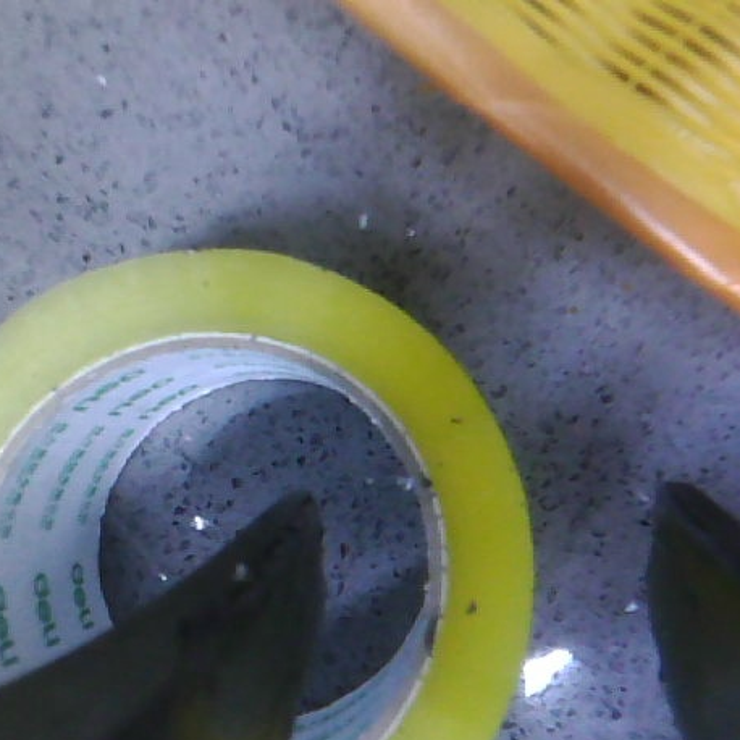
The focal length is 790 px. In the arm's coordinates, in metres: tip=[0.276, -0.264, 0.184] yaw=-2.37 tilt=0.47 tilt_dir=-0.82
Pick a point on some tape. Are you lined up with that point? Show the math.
Tape: at (73, 380)
Where the gripper would land: (475, 565)
Offset right in the picture ≈ -0.069 m
Offset up in the picture ≈ 0.028 m
Picture right, in the arm's axes = (cos(yaw), sin(yaw)) = (cos(-2.37), sin(-2.37)) = (-0.717, -0.697)
Picture up, in the arm's axes = (-sin(yaw), cos(yaw)) = (0.697, -0.717)
Move = offset right × picture right + offset up × picture up = -0.069 × (-0.717, -0.697) + 0.028 × (0.697, -0.717) = (0.069, 0.028) m
Goal = tip + move = (0.276, -0.264) + (0.069, 0.028) = (0.345, -0.236) m
Distance to move = √(0.069² + 0.028²) = 0.074 m
Lined up (within 0.02 m)? 0.074 ≥ 0.02, so no
